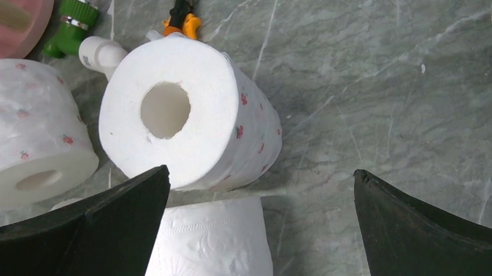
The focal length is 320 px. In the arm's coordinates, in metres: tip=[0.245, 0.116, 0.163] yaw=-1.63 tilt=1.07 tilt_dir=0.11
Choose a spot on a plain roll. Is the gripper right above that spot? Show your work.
Plain roll: pixel (209, 269)
Spot straight below the gripper: (314, 183)
Offset right in the image ≈ -0.053 m
Offset up in the image ≈ -0.058 m
Image right, in the arm's axes = (cos(yaw), sin(yaw)) = (cos(-1.63), sin(-1.63)) = (-0.059, -0.998)
Image up, in the arm's axes = (-sin(yaw), cos(yaw)) = (0.998, -0.059)
Move = offset right × image right + offset up × image up = -0.053 × (-0.059, -0.998) + (-0.058) × (0.998, -0.059) = (-0.055, 0.056) m
Goal = tip + move = (0.245, 0.116) + (-0.055, 0.056) = (0.190, 0.172) m
Length of the move = √((-0.055)² + 0.056²) = 0.078 m
Lined up (within 0.02 m)? 0.078 ≥ 0.02, so no
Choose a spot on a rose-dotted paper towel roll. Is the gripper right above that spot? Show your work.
Rose-dotted paper towel roll: pixel (25, 155)
Spot straight below the gripper: (314, 183)
Offset right in the image ≈ -0.236 m
Offset up in the image ≈ 0.024 m
Image right, in the arm's axes = (cos(yaw), sin(yaw)) = (cos(-1.63), sin(-1.63)) = (-0.059, -0.998)
Image up, in the arm's axes = (-sin(yaw), cos(yaw)) = (0.998, -0.059)
Move = offset right × image right + offset up × image up = -0.236 × (-0.059, -0.998) + 0.024 × (0.998, -0.059) = (0.038, 0.234) m
Goal = tip + move = (0.245, 0.116) + (0.038, 0.234) = (0.283, 0.350) m
Length of the move = √(0.038² + 0.234²) = 0.237 m
Lined up (within 0.02 m)? 0.237 ≥ 0.02, so no
